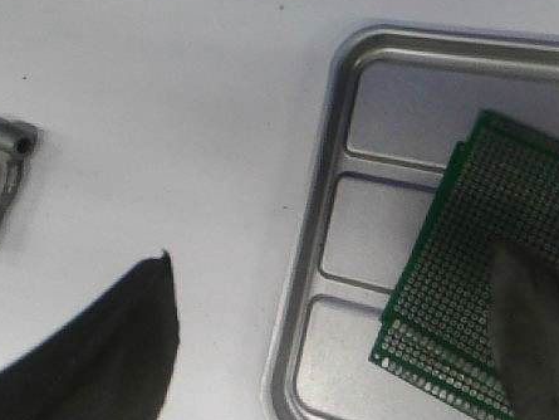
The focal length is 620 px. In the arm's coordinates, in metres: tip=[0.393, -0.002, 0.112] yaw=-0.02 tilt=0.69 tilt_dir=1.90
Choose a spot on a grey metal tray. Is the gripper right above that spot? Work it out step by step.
Grey metal tray: at (408, 91)
Where the gripper would land: (416, 301)
Offset right in the picture ≈ 0.002 m
Offset up in the picture ≈ 0.074 m
Picture right, in the arm's axes = (cos(yaw), sin(yaw)) = (cos(-0.02), sin(-0.02)) = (1.000, -0.020)
Picture up, in the arm's axes = (-sin(yaw), cos(yaw)) = (0.020, 1.000)
Move = offset right × picture right + offset up × picture up = 0.002 × (1.000, -0.020) + 0.074 × (0.020, 1.000) = (0.003, 0.074) m
New position = tip + move = (0.393, -0.002) + (0.003, 0.074) = (0.396, 0.072) m
Length of the move = √(0.003² + 0.074²) = 0.074 m
Lined up (within 0.02 m)? 0.074 ≥ 0.02, so no
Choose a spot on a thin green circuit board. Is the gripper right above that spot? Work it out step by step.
Thin green circuit board: at (518, 185)
Where the gripper would land: (416, 301)
Offset right in the picture ≈ 0.036 m
Offset up in the picture ≈ 0.037 m
Picture right, in the arm's axes = (cos(yaw), sin(yaw)) = (cos(-0.02), sin(-0.02)) = (1.000, -0.020)
Picture up, in the arm's axes = (-sin(yaw), cos(yaw)) = (0.020, 1.000)
Move = offset right × picture right + offset up × picture up = 0.036 × (1.000, -0.020) + 0.037 × (0.020, 1.000) = (0.037, 0.036) m
New position = tip + move = (0.393, -0.002) + (0.037, 0.036) = (0.430, 0.034) m
Length of the move = √(0.037² + 0.036²) = 0.052 m
Lined up (within 0.02 m)? 0.052 ≥ 0.02, so no
